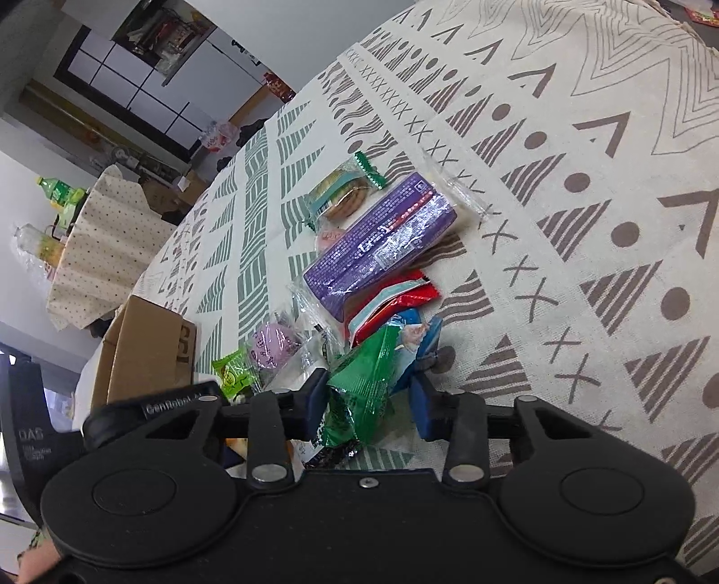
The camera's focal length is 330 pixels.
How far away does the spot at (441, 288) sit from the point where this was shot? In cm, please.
19.5 cm
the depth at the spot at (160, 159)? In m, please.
2.697 m
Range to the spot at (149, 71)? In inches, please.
79.1 in
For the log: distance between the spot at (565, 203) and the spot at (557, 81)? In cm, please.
11.9 cm
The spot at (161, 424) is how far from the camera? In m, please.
0.071 m
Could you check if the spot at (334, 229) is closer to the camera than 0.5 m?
yes
